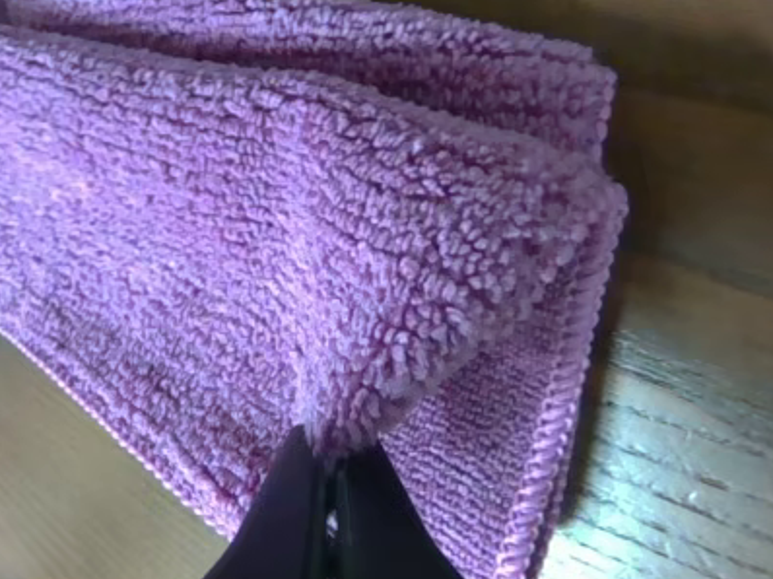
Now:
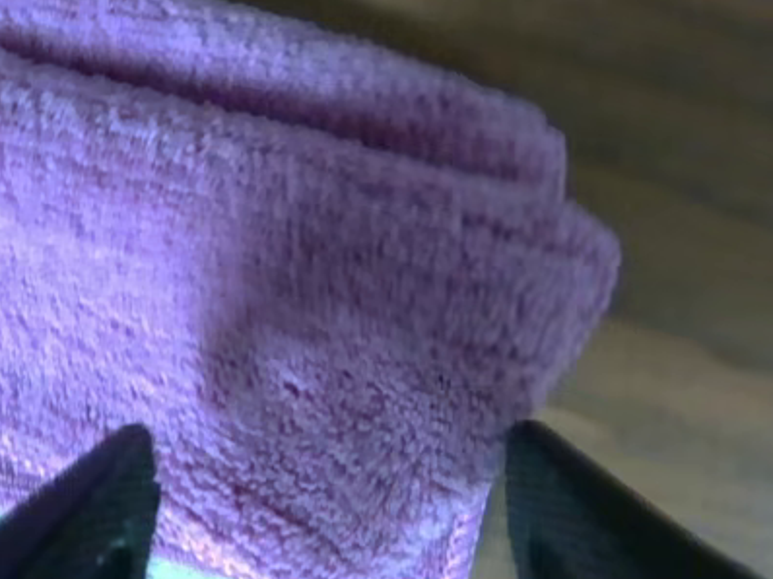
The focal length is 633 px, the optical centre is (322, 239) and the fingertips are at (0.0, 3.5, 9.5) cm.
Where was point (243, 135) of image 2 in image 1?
[280, 86]
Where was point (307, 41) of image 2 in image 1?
[350, 12]
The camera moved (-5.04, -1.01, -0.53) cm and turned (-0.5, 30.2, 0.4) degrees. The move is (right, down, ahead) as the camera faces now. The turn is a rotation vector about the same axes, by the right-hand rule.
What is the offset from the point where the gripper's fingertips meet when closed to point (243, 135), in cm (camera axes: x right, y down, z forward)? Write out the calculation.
In image 1: (280, 86)
Lens distortion: small
With the camera's turn undone = (280, 86) rotated by (0.5, -30.2, -0.4) degrees = (-107, 50)
Parallax in x = -107 - 243 = -350 px
Pixels from centre = -107 - 322 = -429 px
Depth = (focal length * move right - pixels from centre * move ahead) / parallax = (633 * (-5.04) - (-429) * (-0.53)) / (-350) = (-3190.32 - 227.37) / (-350) = -3417.69 / (-350) = 9.8 cm
Right of the camera = (x - centre x) * depth / focal length = (243 - 322) * 9.8 / 633 = -1.2 cm
Down from the camera = (y - centre y) * depth / focal length = (135 - 239) * 9.8 / 633 = -1.6 cm
From the fingertips = (right, down, depth) - fingertips = (-1.2, -1.6, 9.8) - (0.0, 3.5, 9.5) = (-1.2, -5.1, 0.3) cm
Between the fingers? no
